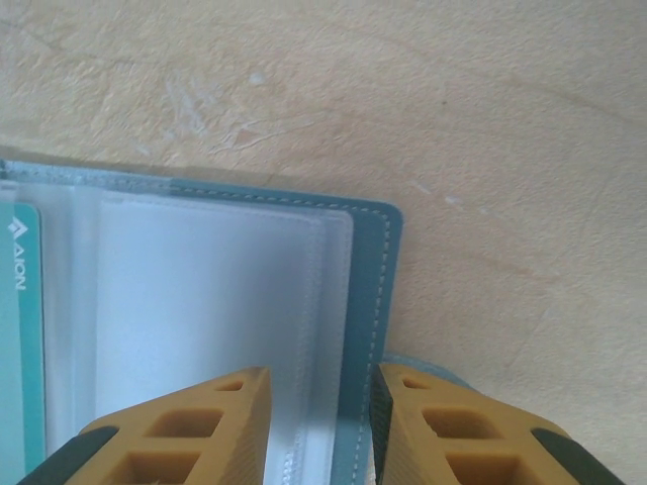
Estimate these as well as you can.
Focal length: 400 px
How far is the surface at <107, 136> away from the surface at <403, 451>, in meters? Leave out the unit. 0.100
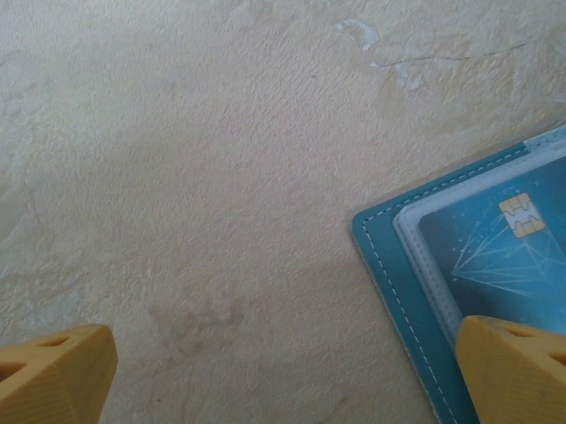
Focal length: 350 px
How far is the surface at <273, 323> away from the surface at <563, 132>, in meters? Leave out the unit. 0.105
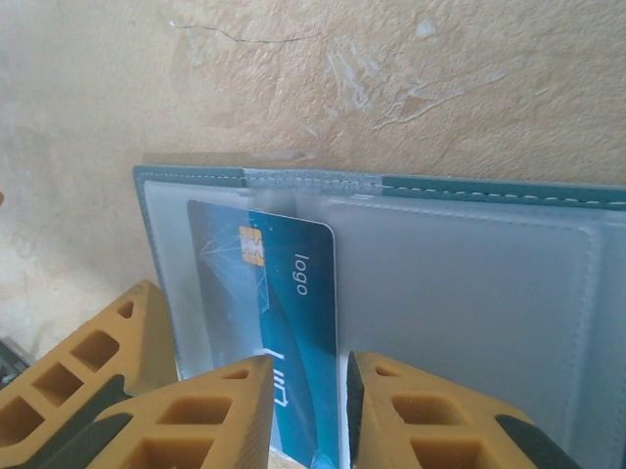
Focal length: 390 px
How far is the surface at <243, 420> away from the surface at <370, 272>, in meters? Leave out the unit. 0.047
